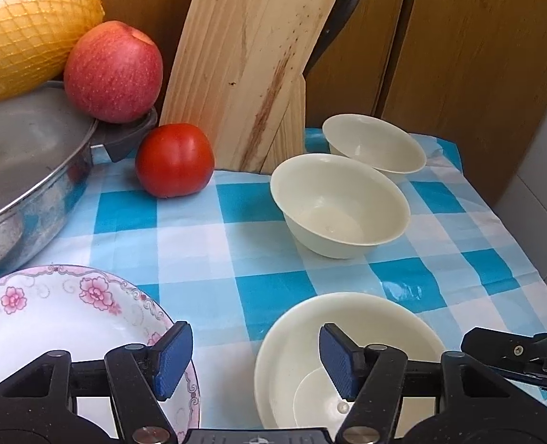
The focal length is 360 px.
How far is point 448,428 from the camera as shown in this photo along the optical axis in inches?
2.20

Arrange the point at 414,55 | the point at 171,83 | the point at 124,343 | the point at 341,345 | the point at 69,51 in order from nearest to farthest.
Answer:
the point at 341,345
the point at 124,343
the point at 69,51
the point at 171,83
the point at 414,55

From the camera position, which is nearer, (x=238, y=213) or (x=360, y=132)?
(x=238, y=213)

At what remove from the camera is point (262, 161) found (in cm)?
35.3

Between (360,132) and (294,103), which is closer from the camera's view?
(294,103)

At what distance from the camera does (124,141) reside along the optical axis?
0.871 feet

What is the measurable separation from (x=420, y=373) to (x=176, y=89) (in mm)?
294

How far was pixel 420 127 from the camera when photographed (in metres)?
0.478

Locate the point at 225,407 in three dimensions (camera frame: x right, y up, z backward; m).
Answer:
(-0.027, -0.107, -0.185)

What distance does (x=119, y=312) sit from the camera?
0.648 feet

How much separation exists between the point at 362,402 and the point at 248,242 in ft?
0.731

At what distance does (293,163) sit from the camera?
306mm

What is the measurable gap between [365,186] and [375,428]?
27.4 centimetres

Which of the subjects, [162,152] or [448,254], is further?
[448,254]

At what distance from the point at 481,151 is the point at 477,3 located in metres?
0.270

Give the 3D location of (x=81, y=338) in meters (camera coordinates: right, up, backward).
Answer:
(-0.120, -0.072, -0.192)

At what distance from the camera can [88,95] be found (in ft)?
0.731

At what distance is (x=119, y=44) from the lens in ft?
0.709

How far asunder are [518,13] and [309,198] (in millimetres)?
427

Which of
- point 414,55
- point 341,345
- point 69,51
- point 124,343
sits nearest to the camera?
point 341,345

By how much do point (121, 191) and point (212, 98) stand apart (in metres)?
0.121

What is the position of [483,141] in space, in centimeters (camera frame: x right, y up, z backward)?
(35.7, 14.2, -52.0)

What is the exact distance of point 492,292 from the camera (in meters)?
0.286
